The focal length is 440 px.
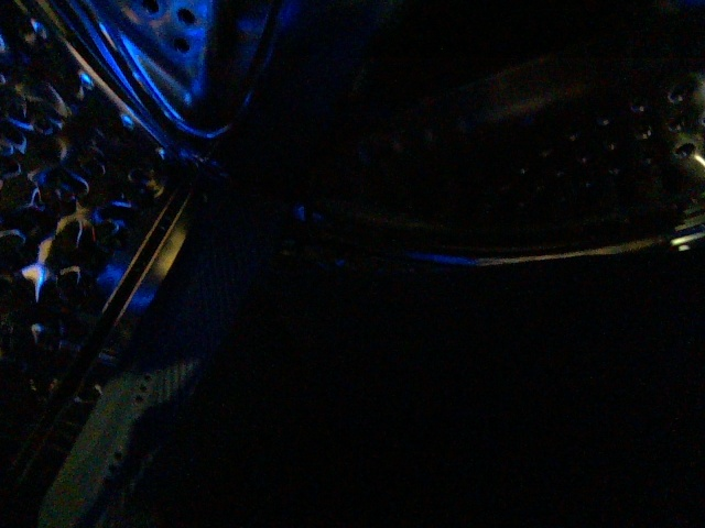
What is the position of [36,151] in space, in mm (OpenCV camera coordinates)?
(-169, -64, 234)

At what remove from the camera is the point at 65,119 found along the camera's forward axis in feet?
0.821

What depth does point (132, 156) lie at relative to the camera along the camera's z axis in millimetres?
276

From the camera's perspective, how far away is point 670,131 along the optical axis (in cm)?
25.8

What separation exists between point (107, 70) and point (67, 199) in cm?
8.6

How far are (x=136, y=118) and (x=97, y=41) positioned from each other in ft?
0.149

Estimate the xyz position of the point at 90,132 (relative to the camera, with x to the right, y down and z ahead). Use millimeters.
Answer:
(-155, -82, 259)

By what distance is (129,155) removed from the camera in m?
0.275

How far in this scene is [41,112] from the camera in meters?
0.241

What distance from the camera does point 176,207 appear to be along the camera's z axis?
0.283 meters

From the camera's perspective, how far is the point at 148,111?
280 millimetres

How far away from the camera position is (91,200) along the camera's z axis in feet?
0.814

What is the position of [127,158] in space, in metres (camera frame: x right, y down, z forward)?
(-0.141, -0.070, 0.273)

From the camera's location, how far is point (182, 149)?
295 millimetres
